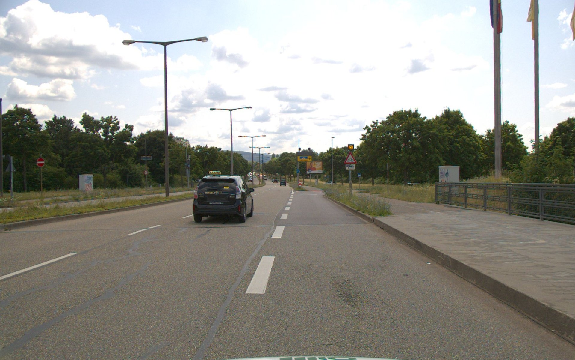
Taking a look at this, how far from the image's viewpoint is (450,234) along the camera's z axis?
37.6ft

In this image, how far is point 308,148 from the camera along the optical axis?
77.4 metres

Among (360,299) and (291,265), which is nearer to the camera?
(360,299)

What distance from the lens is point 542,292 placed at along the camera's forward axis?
5727 millimetres

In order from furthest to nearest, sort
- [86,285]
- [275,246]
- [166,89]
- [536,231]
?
1. [166,89]
2. [536,231]
3. [275,246]
4. [86,285]

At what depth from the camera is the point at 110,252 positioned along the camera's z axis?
9599 millimetres

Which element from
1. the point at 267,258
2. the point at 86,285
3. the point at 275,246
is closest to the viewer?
the point at 86,285

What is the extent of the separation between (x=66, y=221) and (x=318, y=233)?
28.5ft

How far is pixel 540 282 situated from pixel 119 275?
19.5 ft

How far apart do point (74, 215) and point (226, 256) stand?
9842mm

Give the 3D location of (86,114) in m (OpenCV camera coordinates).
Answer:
(-32.45, -9.33, 76.13)

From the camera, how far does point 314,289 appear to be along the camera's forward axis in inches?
263

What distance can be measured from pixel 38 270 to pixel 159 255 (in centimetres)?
219

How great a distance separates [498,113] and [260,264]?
3318 cm

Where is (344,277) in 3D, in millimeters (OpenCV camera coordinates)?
(815, 1495, 7580)

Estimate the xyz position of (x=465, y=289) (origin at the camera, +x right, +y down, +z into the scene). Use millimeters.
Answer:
(2376, 1458, 6613)

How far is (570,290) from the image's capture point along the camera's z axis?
19.0ft

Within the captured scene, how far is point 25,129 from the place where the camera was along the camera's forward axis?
67887 millimetres

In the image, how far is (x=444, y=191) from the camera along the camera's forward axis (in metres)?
24.0

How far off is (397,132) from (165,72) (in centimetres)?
4934

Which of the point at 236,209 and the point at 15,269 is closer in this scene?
the point at 15,269

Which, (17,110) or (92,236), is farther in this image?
(17,110)

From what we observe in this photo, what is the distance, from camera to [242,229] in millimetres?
14125
